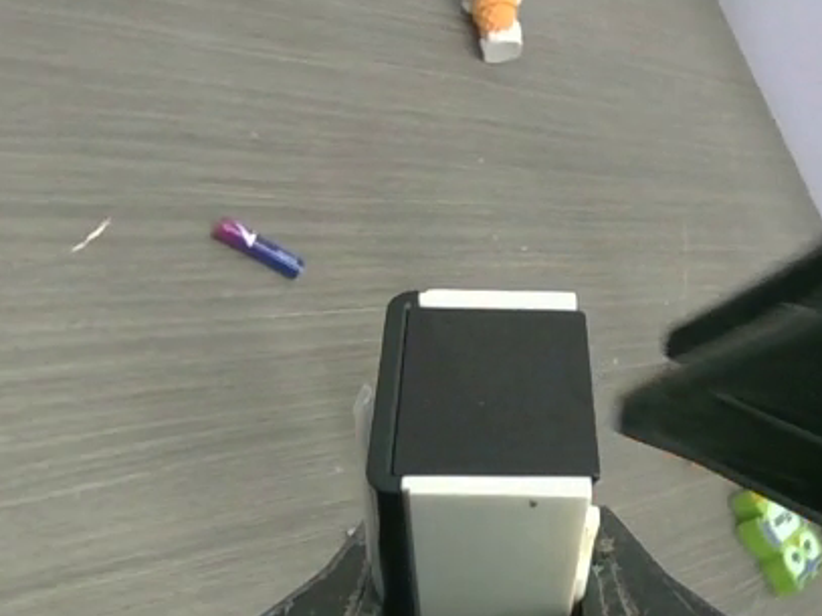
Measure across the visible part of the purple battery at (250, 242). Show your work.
Physical size ≈ 4.4 cm
Edge pixels: (216, 224), (301, 270)
Size in the image = sqrt((301 - 216)^2 + (270 - 224)^2) = 97 px
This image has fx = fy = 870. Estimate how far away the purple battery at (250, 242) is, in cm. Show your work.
Distance = focal length * physical size / size in the image = 870 * 4.4 / 97 = 39.5 cm
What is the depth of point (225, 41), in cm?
46.3
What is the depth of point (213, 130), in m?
0.436
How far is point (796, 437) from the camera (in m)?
0.259
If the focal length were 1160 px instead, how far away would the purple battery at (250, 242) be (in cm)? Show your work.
Distance = focal length * physical size / size in the image = 1160 * 4.4 / 97 = 52.6 cm
